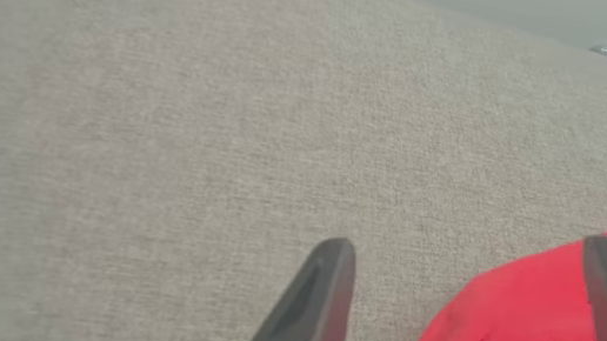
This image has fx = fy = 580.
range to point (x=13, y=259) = 17.0 centimetres
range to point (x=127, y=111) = 21.6 centimetres
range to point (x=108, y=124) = 21.0 centimetres
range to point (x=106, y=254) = 17.4 centimetres
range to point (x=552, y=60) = 31.3 centimetres
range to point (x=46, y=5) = 25.4 centimetres
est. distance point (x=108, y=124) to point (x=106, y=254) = 5.3 centimetres
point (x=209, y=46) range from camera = 25.2 centimetres
